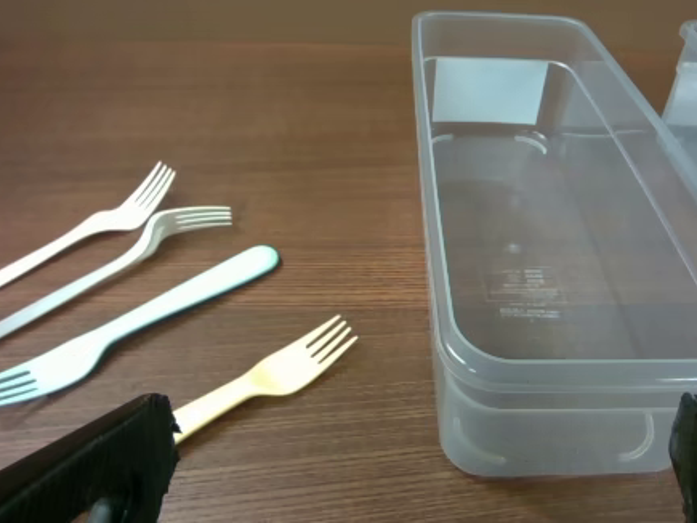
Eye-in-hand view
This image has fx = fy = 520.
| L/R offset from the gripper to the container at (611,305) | right 11.1 cm |
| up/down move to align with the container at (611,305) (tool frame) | down 10.3 cm |
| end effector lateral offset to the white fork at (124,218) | left 19.8 cm |
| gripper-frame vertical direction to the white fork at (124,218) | down |
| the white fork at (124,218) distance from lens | 33.8 cm |
